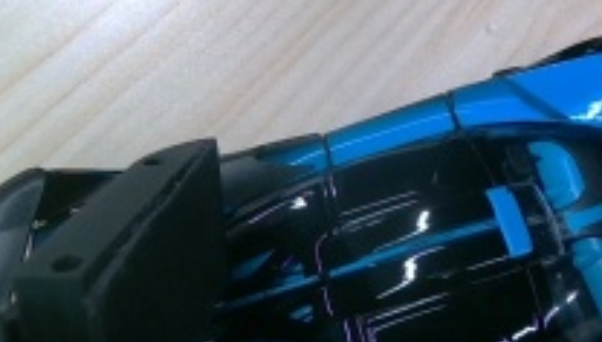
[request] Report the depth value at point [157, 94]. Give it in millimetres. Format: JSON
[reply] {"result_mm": 160}
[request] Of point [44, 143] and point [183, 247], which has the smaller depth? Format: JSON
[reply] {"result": "point [183, 247]"}
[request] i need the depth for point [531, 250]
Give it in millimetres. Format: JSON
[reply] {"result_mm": 94}
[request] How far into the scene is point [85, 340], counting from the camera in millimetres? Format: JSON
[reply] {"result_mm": 65}
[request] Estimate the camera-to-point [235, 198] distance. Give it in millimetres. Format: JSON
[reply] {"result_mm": 99}
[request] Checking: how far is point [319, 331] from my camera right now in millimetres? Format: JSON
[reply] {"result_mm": 96}
